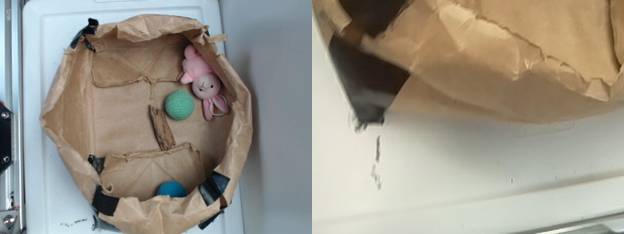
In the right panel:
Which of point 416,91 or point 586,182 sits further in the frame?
point 586,182

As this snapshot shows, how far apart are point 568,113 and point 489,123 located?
11.4cm

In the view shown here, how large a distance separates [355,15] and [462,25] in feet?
0.153

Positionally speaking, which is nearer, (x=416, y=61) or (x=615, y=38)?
(x=416, y=61)

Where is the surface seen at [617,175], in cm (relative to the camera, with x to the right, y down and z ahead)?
(10.9, 4.3, 25.0)

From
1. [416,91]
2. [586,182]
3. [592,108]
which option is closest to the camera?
[592,108]

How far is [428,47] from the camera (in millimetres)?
151

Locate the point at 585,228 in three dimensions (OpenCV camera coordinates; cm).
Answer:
(8.3, 8.0, 24.3)

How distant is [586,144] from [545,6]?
0.362 ft

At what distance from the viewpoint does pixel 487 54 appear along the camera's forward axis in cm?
14.0

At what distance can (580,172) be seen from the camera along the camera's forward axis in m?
0.251

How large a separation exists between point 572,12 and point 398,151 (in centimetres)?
16.8

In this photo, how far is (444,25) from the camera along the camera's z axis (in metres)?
0.143

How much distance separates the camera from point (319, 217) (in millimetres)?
255

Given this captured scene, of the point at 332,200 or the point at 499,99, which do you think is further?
the point at 332,200

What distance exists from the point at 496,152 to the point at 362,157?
0.096 m

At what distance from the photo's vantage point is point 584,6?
0.896 feet

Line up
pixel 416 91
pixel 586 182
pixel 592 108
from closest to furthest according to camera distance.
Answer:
pixel 592 108, pixel 416 91, pixel 586 182

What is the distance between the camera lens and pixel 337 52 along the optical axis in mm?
197

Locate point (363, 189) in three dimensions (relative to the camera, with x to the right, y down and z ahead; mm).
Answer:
(-74, 51, 257)

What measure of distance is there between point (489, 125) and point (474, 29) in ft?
0.416

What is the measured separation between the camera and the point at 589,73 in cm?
26.4

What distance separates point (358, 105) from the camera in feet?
0.807
